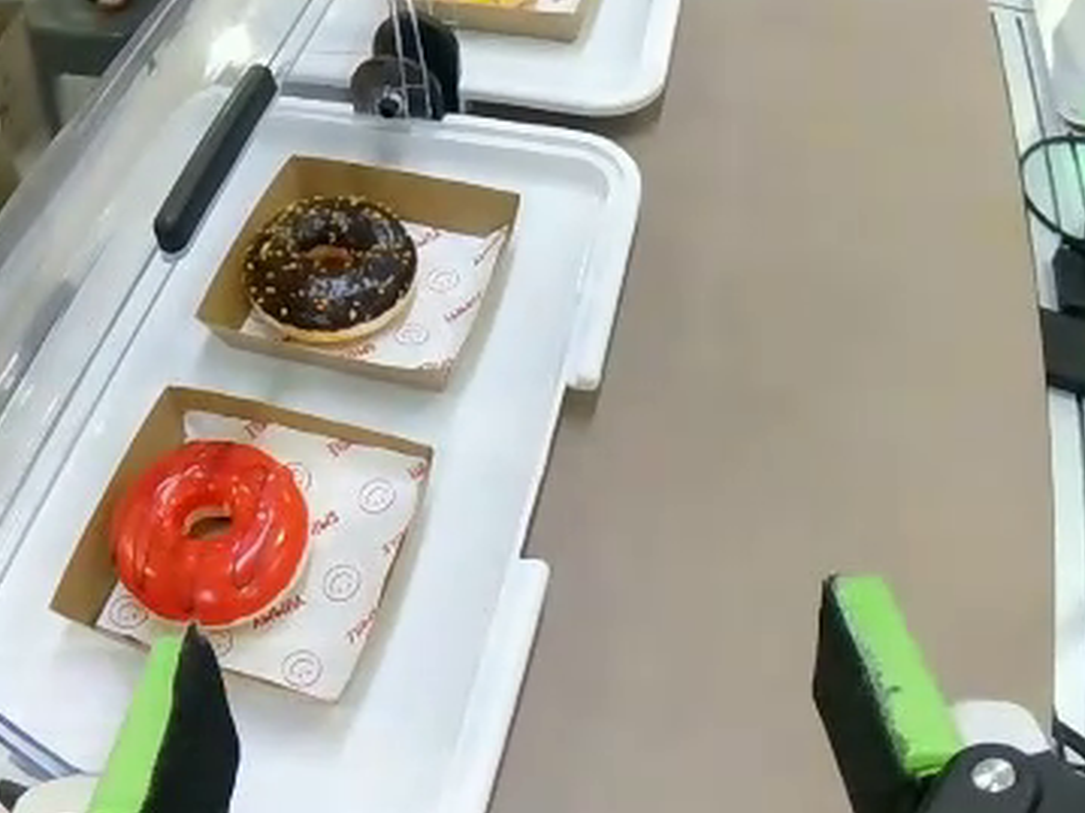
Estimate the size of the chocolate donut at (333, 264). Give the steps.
True size ≈ 9.0 cm
Opposite edges: (246, 270), (415, 270)
Size in pixels = 415 - 246 = 169 px
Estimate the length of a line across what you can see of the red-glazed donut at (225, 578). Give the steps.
True size ≈ 8.8 cm
Opposite edges: (113, 534), (306, 534)
Size in pixels = 306 - 113 = 193 px
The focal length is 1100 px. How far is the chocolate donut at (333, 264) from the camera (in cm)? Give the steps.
Distance from the camera = focal length × true size / size in pixels = 1100 × 9.0 / 169 = 58.6 cm
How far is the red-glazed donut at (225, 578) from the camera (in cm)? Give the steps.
Distance from the camera = focal length × true size / size in pixels = 1100 × 8.8 / 193 = 50.2 cm
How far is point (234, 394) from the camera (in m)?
0.561
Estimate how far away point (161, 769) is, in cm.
10.8
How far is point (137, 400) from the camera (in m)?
0.566
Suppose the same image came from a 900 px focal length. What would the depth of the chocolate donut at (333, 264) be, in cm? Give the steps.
Distance from the camera = focal length × true size / size in pixels = 900 × 9.0 / 169 = 47.9 cm
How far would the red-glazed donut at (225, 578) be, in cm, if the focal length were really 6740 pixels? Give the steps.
Distance from the camera = focal length × true size / size in pixels = 6740 × 8.8 / 193 = 307.3 cm
